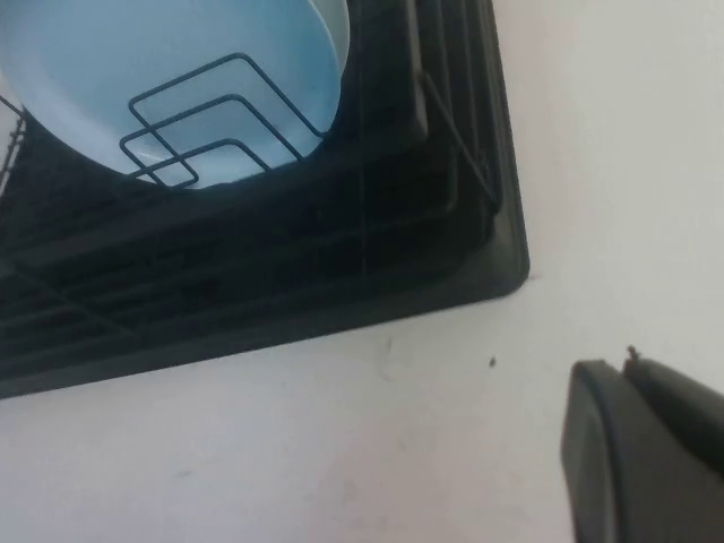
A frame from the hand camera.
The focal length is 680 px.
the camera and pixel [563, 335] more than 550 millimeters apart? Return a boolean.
false
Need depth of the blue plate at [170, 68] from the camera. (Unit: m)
I'd estimate 0.395 meters.
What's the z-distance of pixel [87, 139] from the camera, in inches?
Around 16.8 inches.
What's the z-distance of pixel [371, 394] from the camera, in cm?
Roughly 36.3 centimeters from the viewpoint.
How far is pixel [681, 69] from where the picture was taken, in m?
Estimated at 0.371 meters.
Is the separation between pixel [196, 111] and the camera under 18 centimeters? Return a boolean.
false
